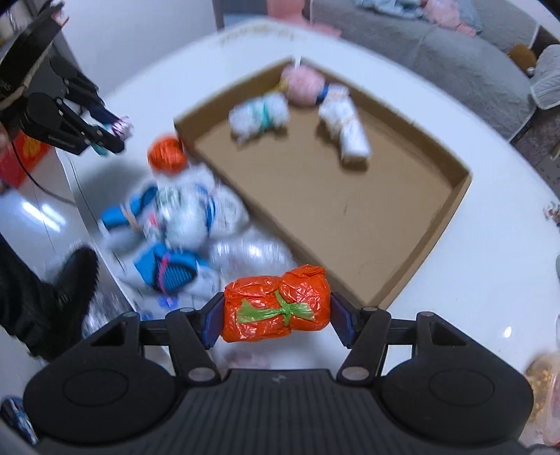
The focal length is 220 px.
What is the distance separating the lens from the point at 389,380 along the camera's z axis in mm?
47

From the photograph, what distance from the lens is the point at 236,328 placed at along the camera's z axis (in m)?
0.114

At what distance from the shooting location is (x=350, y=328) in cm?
8.8

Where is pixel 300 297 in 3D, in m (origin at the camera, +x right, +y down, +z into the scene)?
(0.010, 0.035, 0.121)

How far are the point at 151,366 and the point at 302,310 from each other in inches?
3.37

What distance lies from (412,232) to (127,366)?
288mm

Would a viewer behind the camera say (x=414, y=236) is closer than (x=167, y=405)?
No

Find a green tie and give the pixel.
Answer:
(286, 311)

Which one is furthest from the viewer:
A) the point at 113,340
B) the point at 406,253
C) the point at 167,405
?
the point at 406,253

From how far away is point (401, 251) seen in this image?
0.231 m

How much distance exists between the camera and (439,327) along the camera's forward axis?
7.2 cm

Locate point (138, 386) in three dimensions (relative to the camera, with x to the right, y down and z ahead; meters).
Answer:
(-0.040, 0.042, 0.040)

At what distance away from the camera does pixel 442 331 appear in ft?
0.230

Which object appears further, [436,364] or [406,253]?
[406,253]

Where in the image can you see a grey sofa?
[437,48]

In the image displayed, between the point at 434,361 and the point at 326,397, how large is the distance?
0.038 m

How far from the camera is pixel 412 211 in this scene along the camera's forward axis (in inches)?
9.64

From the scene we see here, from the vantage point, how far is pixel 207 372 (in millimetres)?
53
